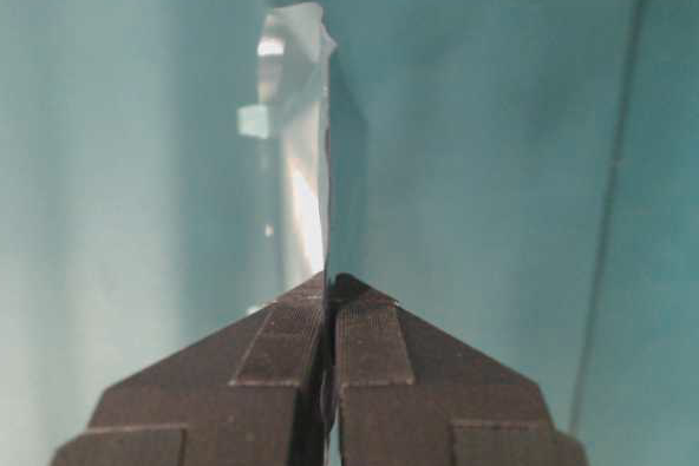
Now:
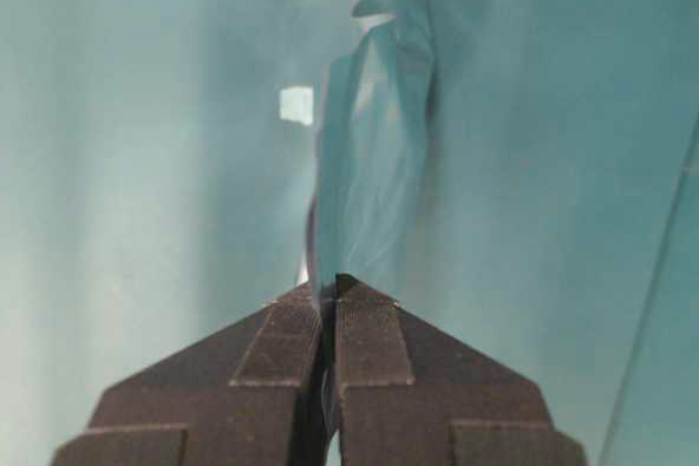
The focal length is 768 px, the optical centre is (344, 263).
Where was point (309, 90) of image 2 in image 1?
[264, 107]
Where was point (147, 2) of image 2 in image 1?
[118, 34]
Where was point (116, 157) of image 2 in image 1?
[95, 174]
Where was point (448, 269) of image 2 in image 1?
[404, 268]
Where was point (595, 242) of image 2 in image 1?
[539, 238]
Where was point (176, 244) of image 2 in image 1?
[153, 253]
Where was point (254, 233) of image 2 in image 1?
[223, 240]
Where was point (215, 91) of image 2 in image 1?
[182, 110]
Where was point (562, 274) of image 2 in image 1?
[511, 270]
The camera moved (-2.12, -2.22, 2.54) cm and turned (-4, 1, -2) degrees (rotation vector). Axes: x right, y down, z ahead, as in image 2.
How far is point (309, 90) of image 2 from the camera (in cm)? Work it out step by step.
Match in image 1: (264, 107)
Lens distortion: small
With the camera's turn undone = (264, 107) rotated by (4, -1, 2) degrees = (255, 47)
Parallax in x = 255 - 309 = -54 px
Pixels from centre = 255 - 344 = -89 px
Depth = (focal length × move right - pixels from centre × move ahead) / parallax = (768 × (-2.12) - (-89) × 2.54) / (-54) = (-1628.16 - (-226.06)) / (-54) = -1402.1 / (-54) = 26.0 cm
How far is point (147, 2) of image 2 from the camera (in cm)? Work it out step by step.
Match in image 1: (118, 34)
Lens distortion: small
With the camera's turn undone = (118, 34) rotated by (4, -1, 2) degrees = (107, -35)
Parallax in x = 107 - 147 = -40 px
Pixels from centre = 107 - 344 = -237 px
Depth = (focal length × move right - pixels from centre × move ahead) / parallax = (768 × (-2.12) - (-237) × 2.54) / (-40) = (-1628.16 - (-601.98)) / (-40) = -1026.18 / (-40) = 25.7 cm
